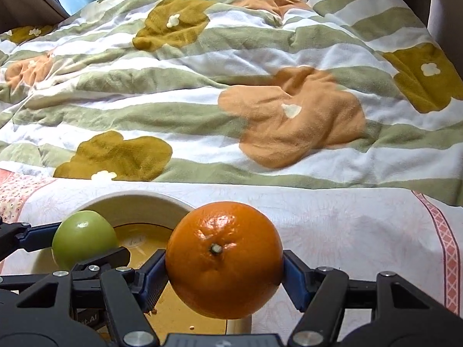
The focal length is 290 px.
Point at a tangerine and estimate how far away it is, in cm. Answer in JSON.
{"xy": [223, 262], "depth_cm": 11.0}
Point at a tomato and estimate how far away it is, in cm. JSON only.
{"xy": [83, 236], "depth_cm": 16.4}
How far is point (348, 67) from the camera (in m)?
0.52
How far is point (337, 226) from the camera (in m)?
0.22
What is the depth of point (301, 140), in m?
0.48
